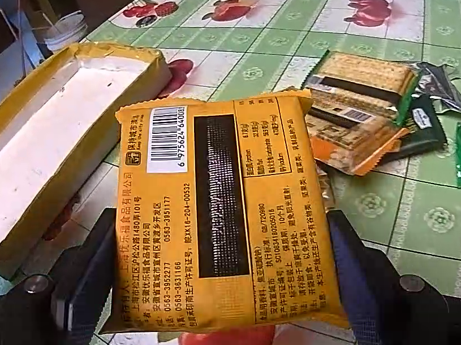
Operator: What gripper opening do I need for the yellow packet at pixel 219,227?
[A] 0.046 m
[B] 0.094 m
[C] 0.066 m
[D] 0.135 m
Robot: C
